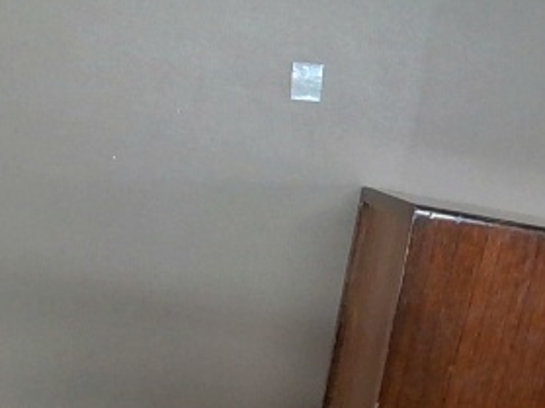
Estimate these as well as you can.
depth at pixel [413, 77]:
61.6 cm
distance from pixel [413, 77] to pixel [188, 41]:
18.3 cm
pixel [266, 82] z distance from camera:
61.3 cm
